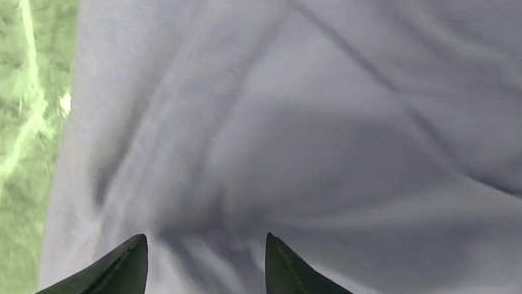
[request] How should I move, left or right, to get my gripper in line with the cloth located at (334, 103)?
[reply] Right
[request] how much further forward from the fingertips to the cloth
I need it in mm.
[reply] 29 millimetres
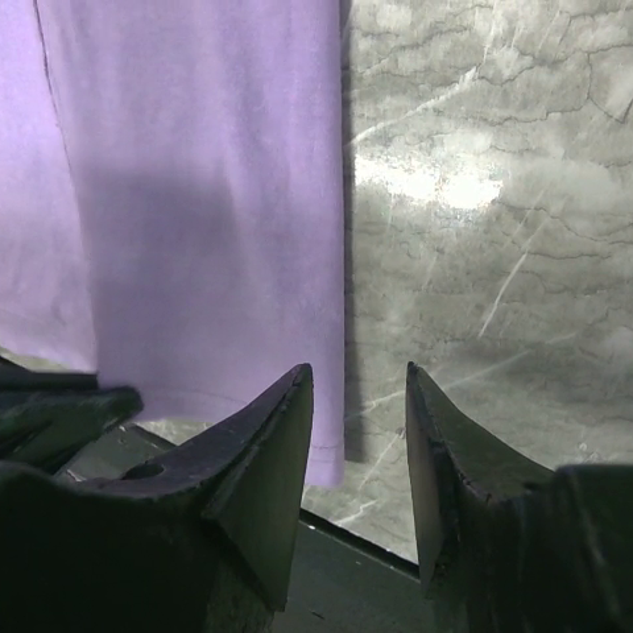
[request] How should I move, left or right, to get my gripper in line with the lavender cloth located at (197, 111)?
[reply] Left
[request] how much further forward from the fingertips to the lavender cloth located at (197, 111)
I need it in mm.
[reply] 83 millimetres
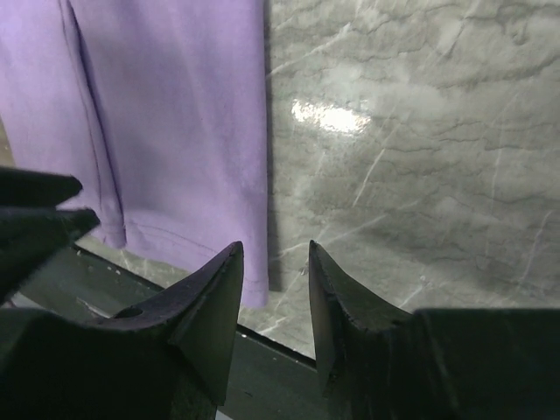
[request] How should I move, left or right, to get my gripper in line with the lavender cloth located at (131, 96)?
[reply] Left
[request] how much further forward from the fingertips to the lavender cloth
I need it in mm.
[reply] 95 millimetres
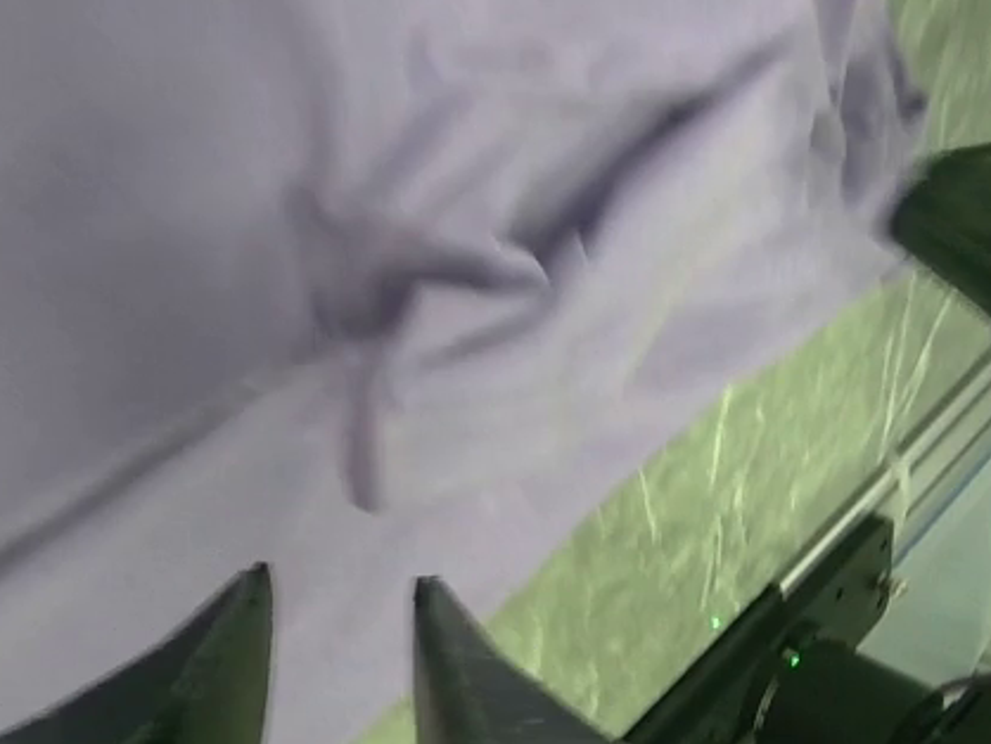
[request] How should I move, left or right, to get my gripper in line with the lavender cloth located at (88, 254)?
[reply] Left
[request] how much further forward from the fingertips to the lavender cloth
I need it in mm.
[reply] 62 millimetres
